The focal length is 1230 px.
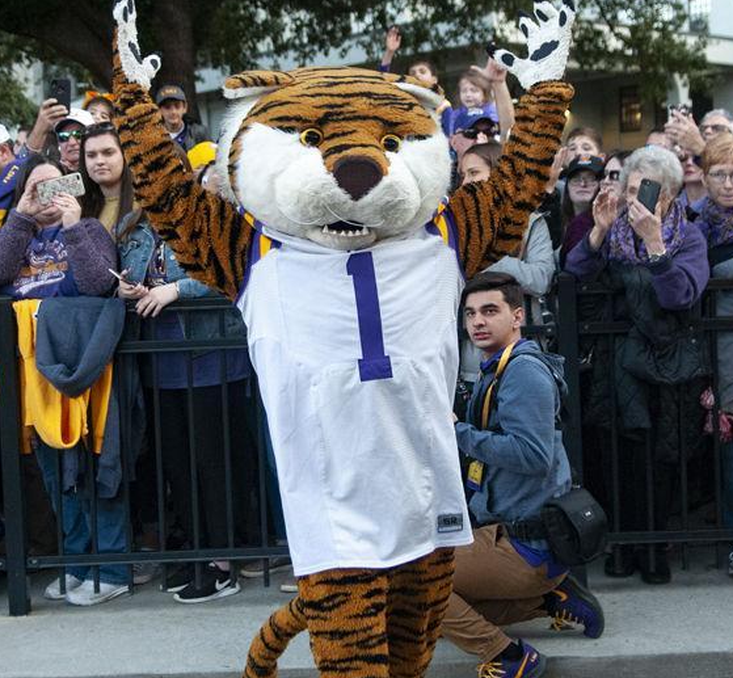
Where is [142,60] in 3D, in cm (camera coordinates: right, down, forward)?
(-67, -83, 366)

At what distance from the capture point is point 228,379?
5539 mm

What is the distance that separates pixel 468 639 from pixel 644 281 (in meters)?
1.73

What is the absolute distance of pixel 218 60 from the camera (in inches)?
691

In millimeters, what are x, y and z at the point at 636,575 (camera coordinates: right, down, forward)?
(1244, 1087, 5648)

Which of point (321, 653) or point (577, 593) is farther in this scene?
point (577, 593)

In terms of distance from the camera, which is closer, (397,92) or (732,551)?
(397,92)

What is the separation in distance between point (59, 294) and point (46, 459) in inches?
29.4

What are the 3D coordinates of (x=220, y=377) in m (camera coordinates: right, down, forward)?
(-0.65, 0.17, 5.45)

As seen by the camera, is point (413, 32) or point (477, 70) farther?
point (413, 32)

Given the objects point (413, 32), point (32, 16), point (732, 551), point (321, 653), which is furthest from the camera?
point (413, 32)

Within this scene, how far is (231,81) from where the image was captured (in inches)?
138

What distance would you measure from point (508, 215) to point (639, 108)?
31844mm

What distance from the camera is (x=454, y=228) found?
11.9 ft

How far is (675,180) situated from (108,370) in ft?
8.69

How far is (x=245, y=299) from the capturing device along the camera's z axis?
11.6 feet

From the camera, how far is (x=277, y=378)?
336 centimetres

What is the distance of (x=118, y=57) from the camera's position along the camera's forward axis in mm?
3616

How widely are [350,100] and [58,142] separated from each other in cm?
397

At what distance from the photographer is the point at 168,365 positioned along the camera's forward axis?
552 centimetres

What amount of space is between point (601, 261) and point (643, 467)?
963 millimetres

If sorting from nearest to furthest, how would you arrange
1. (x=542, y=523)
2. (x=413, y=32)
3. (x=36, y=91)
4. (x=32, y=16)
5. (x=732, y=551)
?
(x=542, y=523) → (x=732, y=551) → (x=32, y=16) → (x=413, y=32) → (x=36, y=91)

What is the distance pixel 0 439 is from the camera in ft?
18.1
